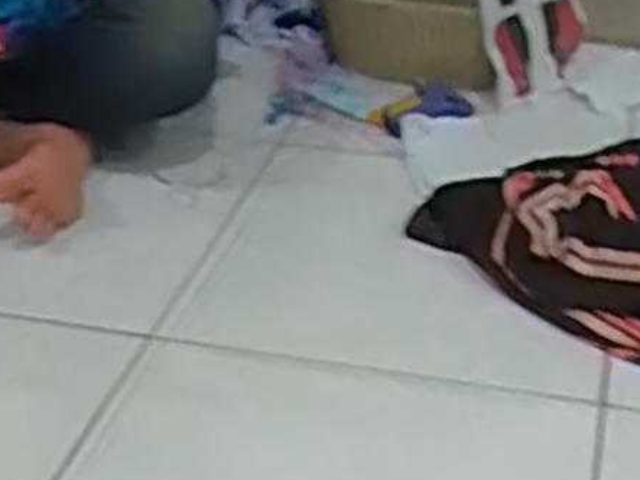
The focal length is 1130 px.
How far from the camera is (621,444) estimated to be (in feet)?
2.902

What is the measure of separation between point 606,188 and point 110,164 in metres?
0.546

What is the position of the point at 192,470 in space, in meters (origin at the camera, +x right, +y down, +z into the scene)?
(-0.097, 0.175, 0.850)

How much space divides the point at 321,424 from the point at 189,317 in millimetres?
236

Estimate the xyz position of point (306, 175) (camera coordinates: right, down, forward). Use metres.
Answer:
(-0.015, -0.073, 1.312)

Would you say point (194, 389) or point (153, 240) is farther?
point (153, 240)

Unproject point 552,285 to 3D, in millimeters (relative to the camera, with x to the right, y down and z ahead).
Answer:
(218, 43, 1051)

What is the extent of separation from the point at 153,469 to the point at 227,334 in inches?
7.56

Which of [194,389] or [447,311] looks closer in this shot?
[194,389]

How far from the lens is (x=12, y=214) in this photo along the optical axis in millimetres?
1150

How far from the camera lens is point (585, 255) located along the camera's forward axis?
3.463ft

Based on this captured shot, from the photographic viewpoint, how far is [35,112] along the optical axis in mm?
1277

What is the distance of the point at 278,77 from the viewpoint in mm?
1514

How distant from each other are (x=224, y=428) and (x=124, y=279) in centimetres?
25.9

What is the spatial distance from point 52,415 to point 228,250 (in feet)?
0.925

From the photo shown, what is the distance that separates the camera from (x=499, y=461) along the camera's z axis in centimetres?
84.5

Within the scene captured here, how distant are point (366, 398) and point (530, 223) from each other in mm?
292

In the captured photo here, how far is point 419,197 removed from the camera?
1215 millimetres

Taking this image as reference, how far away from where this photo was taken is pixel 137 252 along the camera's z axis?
3.741 feet

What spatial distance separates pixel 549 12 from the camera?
1.563m
